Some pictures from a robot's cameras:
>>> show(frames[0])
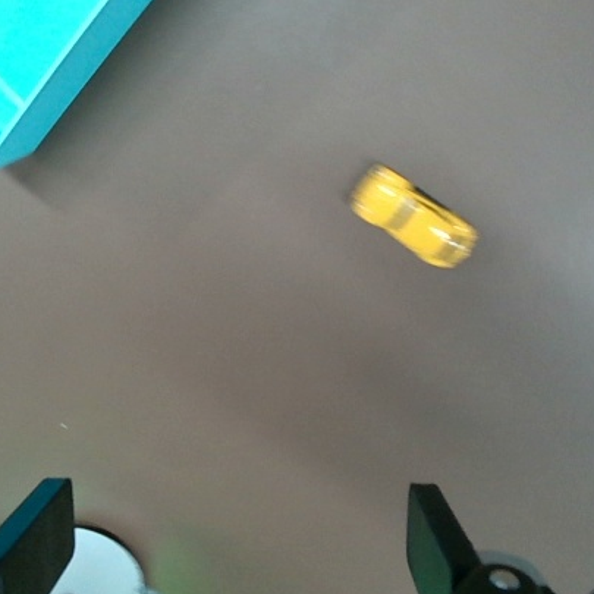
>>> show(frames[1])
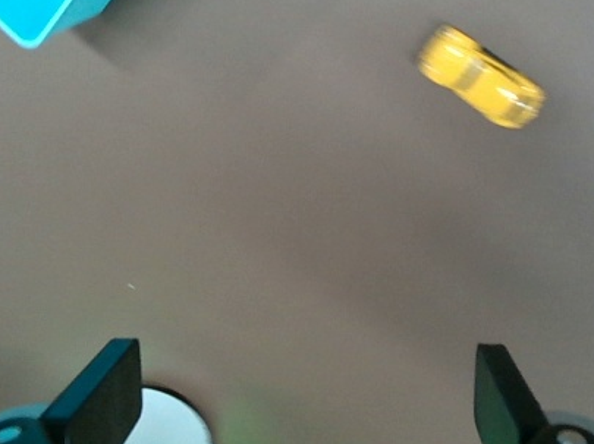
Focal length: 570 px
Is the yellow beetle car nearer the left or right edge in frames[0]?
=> right
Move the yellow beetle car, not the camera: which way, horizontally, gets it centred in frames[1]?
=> left
